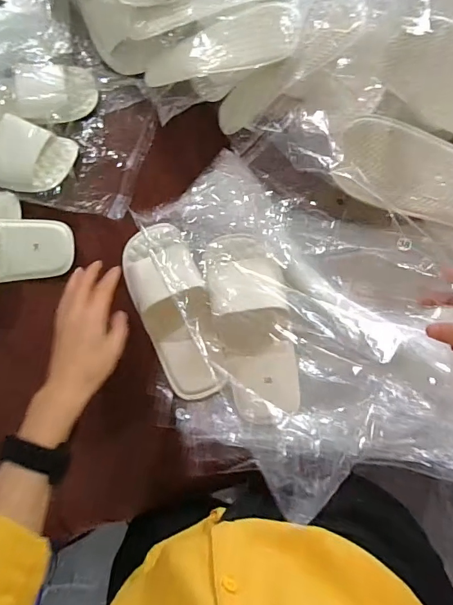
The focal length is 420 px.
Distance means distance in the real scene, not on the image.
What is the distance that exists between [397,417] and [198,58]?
0.517 meters

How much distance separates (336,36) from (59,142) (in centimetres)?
40.7

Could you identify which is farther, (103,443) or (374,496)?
(103,443)

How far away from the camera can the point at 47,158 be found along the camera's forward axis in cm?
57.2

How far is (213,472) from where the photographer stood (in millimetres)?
541

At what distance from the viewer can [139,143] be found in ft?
1.984

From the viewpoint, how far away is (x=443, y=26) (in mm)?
475

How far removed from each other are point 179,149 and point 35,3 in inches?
13.40

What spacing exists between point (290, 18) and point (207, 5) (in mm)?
129

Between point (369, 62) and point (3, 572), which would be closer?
point (3, 572)

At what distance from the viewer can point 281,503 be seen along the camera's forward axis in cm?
38.6

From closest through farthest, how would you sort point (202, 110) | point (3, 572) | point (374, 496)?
point (3, 572), point (374, 496), point (202, 110)

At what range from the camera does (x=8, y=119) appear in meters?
0.538

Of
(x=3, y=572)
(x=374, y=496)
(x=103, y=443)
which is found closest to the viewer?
(x=3, y=572)

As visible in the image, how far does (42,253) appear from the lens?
55.1 cm

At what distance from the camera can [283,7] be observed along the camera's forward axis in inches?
20.51

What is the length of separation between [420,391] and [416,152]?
0.278m

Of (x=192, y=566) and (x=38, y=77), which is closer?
(x=192, y=566)

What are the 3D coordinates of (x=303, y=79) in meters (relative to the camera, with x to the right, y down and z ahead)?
(0.096, -0.286, 0.514)

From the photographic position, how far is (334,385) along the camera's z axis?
21.64 inches

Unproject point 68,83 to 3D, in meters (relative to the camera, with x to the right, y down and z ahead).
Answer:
(-0.241, -0.335, 0.577)

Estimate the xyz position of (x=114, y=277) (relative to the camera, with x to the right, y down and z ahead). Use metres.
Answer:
(-0.138, -0.033, 0.500)

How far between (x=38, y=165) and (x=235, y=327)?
1.192 feet
